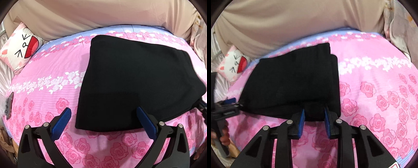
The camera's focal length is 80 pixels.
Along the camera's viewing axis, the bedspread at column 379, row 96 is 11.7 centimeters out.
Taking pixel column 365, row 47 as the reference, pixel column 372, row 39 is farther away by 3.8 centimeters.
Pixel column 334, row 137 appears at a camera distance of 6.4 centimeters.
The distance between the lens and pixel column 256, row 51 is 52.2 centimeters.
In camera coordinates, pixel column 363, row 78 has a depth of 15.4 centimeters.
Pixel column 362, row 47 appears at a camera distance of 24.0 centimeters.
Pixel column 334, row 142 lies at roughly 9.5 centimeters from the camera.
